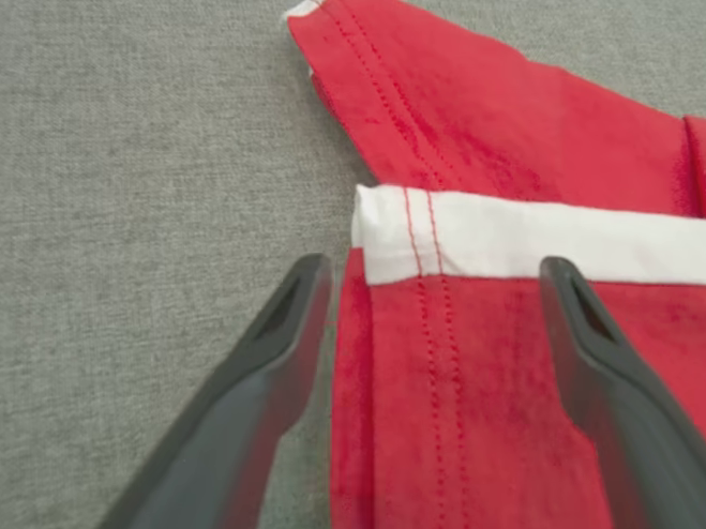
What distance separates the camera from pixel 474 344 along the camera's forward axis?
0.373 feet

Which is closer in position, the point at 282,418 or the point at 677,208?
the point at 282,418

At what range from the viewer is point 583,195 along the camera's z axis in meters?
0.143

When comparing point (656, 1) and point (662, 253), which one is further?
point (656, 1)

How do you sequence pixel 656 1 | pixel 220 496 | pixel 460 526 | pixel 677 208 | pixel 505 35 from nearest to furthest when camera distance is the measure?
pixel 220 496, pixel 460 526, pixel 677 208, pixel 505 35, pixel 656 1

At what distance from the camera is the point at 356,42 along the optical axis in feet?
0.475

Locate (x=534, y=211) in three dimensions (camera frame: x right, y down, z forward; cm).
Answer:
(4.2, -1.3, 11.7)

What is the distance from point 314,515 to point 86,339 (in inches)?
2.50

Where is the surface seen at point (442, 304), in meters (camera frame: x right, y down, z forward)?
(0.020, 0.009, 0.116)

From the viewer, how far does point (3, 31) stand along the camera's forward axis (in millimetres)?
155

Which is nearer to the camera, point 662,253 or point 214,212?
point 662,253

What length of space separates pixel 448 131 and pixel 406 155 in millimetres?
14

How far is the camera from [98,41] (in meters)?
0.159

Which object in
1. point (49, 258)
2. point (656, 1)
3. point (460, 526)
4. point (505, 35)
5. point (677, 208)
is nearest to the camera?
point (460, 526)

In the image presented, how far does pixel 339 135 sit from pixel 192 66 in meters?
0.048

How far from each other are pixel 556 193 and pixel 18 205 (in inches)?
5.28

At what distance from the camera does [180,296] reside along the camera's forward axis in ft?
0.428

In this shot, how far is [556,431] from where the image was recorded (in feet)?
0.355

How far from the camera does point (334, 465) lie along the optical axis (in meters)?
0.115

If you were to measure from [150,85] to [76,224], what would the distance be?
4.7cm

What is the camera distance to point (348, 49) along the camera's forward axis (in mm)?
144

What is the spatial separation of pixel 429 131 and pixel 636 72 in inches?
4.78

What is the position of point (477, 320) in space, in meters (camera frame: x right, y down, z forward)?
(0.028, 0.012, 0.115)
